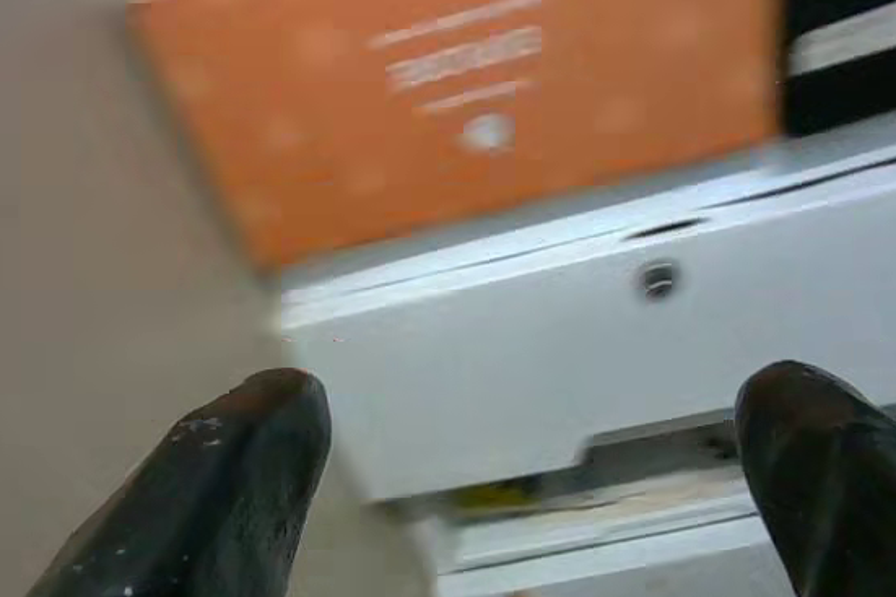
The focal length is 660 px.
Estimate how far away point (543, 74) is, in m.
0.30
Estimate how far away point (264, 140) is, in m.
0.31
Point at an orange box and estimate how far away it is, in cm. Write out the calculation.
Position in the image: (356, 108)
Edge pixels: (186, 122), (776, 122)
Apparent size = 776 - 186 = 590 px
Real size: about 28.2 cm
Distance = focal length * real size / apparent size = 660 * 28.2 / 590 = 31.5 cm
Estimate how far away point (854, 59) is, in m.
0.31
